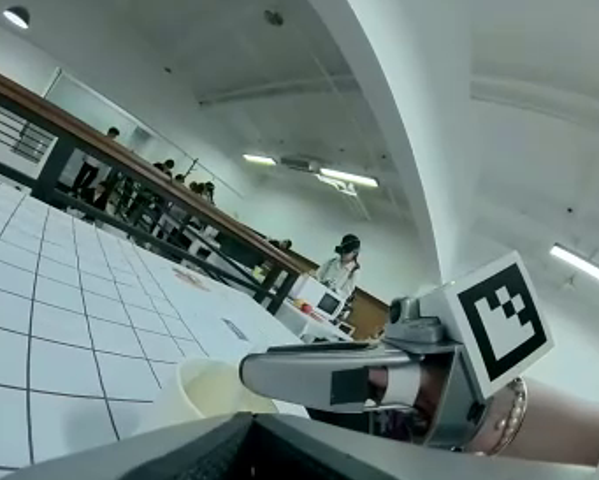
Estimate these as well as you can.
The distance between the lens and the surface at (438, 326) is 14.7cm.
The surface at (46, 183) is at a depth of 58.2cm.
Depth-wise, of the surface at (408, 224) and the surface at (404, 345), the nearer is the surface at (404, 345).
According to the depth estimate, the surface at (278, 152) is 562.3cm from the camera.
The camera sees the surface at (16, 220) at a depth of 30.9cm.
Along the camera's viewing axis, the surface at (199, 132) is 528.0cm out.
